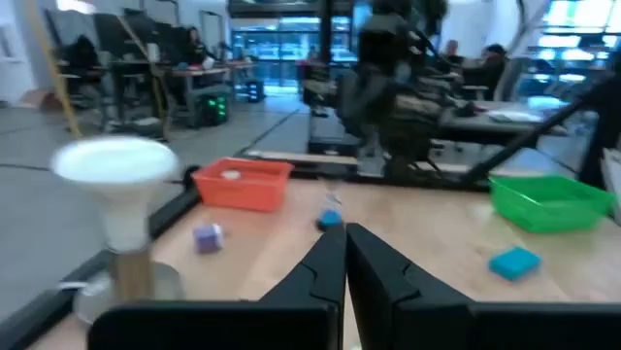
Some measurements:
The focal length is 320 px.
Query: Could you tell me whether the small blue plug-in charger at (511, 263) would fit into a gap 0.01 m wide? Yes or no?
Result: No.
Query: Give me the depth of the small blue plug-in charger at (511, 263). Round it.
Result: 0.39 m.
